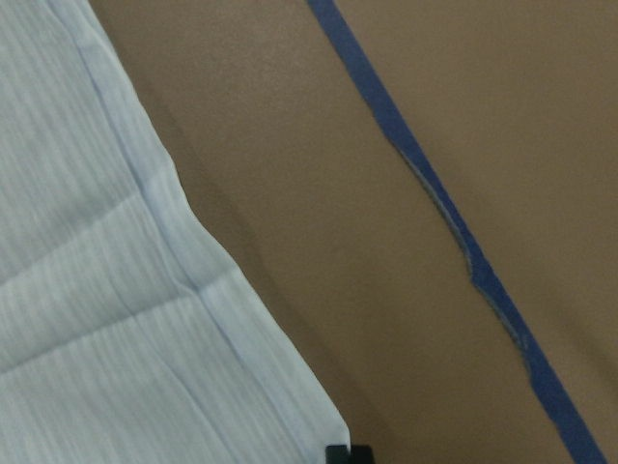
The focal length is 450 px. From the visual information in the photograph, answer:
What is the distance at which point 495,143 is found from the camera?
6.85 inches

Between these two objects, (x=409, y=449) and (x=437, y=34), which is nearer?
(x=409, y=449)

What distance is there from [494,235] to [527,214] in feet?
0.05

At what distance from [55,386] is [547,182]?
19.8 centimetres

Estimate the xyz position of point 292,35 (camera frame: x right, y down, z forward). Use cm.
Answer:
(-0.7, -8.0, 18.4)

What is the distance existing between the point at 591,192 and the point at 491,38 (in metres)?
0.07

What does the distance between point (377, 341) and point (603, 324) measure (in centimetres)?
8.3

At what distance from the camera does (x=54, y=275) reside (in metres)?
0.17

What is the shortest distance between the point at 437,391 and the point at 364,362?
2.8cm

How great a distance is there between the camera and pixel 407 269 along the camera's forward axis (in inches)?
6.57

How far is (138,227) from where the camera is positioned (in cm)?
16.9

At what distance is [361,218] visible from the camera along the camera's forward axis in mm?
171

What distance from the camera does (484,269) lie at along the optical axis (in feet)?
0.55

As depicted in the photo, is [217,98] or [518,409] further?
[217,98]

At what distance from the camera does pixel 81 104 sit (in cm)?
17.9

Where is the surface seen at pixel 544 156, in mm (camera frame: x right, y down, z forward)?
(91, -29, 173)

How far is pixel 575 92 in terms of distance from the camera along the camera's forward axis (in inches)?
6.95

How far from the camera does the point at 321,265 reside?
168mm

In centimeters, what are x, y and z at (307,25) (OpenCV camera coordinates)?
(-0.1, -8.5, 18.5)

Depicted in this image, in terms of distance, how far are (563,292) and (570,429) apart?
0.05 meters
